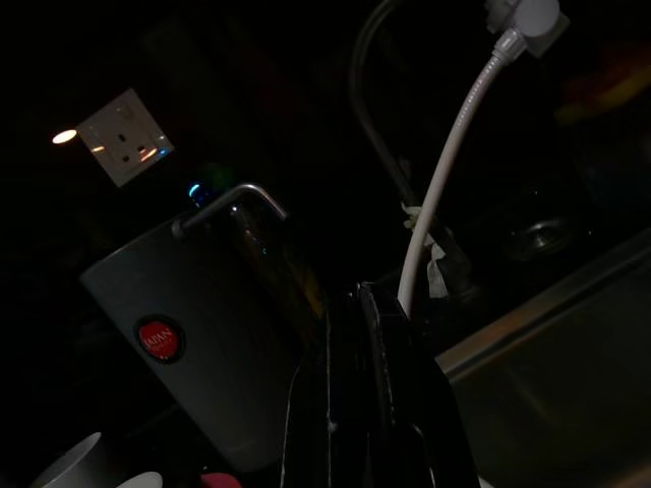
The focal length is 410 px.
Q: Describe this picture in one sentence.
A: A dark, tilted view of a kitchen counter shows a grey appliance with a thin metal spout, a wall socket, a pale hose by a tap, and the edge of a metal sink, with black gripper parts in front.
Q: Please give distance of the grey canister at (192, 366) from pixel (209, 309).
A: about 5.1cm
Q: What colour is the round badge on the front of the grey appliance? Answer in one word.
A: Red
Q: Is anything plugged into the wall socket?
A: No, the wall socket is empty.
